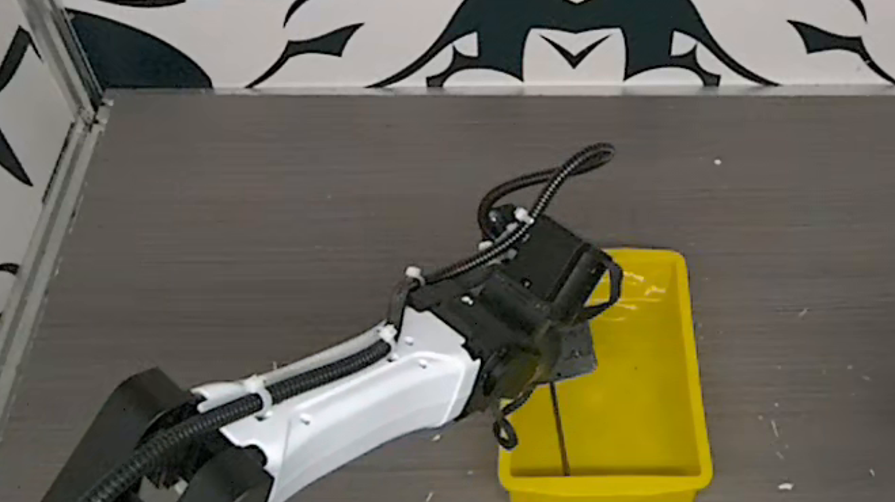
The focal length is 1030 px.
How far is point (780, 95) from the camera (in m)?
1.255
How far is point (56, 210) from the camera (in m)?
1.198
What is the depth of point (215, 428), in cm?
49.0
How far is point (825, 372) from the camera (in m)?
1.001
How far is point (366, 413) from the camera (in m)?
0.548
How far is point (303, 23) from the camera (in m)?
1.201
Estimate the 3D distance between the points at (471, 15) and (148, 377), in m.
0.761
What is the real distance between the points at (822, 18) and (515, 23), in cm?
36.0
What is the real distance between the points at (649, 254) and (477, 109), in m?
0.355
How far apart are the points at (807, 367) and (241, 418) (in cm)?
65.4
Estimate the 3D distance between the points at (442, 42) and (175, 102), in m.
0.334
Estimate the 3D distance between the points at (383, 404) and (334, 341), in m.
0.047
